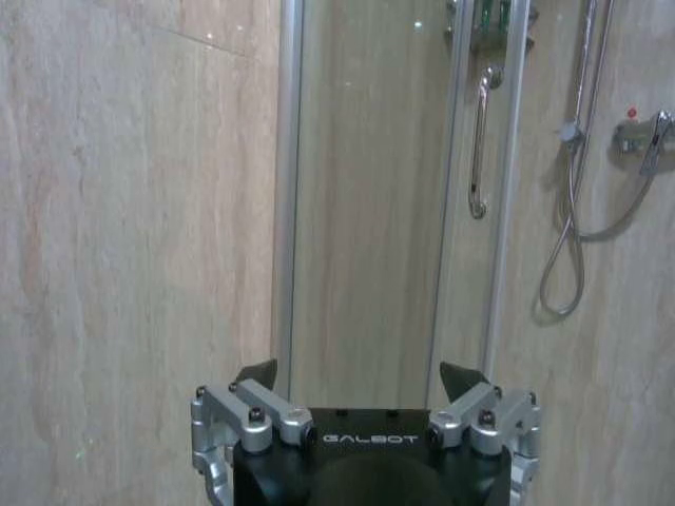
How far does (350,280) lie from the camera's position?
2.135 feet

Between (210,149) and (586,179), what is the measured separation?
1.09 meters

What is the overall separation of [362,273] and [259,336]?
0.976 feet

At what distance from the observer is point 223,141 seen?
0.67m

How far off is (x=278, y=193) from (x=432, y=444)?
680mm

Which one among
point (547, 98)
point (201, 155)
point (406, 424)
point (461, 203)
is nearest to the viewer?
point (406, 424)

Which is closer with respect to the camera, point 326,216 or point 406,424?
point 406,424

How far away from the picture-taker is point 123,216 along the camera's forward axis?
56.9 centimetres

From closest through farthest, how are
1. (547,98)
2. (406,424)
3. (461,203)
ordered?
(406,424) < (461,203) < (547,98)

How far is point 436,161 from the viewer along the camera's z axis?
0.52 meters

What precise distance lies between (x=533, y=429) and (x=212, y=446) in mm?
139

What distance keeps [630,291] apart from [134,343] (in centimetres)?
126.1

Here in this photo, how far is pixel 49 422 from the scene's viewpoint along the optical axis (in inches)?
21.00

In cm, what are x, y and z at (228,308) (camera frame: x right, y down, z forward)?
(-23.8, 8.3, 72.2)

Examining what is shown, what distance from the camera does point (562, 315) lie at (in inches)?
42.75

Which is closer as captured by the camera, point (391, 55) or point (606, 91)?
point (391, 55)

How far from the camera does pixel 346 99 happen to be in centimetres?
56.9

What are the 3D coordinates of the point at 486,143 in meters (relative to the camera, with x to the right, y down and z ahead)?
(0.209, -0.121, 0.489)

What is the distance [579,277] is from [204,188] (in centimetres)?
109.5

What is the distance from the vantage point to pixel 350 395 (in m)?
0.67

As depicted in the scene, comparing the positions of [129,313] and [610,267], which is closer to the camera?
[129,313]

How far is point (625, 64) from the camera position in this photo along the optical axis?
99.3 centimetres

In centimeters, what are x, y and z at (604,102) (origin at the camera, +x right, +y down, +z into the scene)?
(79.9, -34.8, 102.5)
